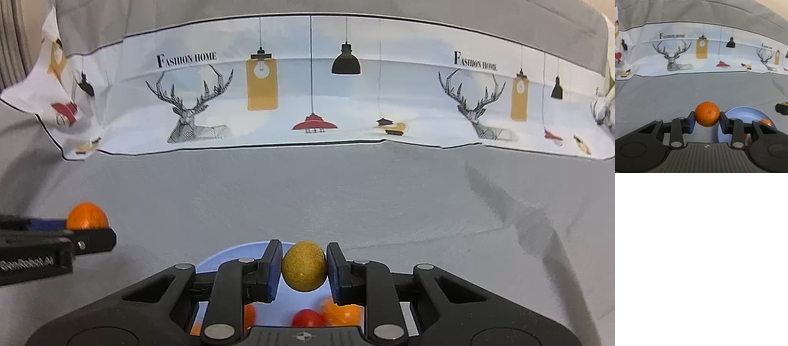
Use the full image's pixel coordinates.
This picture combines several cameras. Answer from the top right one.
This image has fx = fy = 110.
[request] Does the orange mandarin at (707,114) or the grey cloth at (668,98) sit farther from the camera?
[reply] the grey cloth
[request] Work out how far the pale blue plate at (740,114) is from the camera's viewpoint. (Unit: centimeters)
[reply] approx. 31.1cm
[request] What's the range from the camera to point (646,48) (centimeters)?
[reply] approx. 45.2cm
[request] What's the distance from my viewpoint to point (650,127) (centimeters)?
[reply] approx. 8.2cm
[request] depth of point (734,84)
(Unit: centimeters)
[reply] approx. 43.7cm
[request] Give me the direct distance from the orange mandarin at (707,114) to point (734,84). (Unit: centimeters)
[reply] approx. 33.3cm
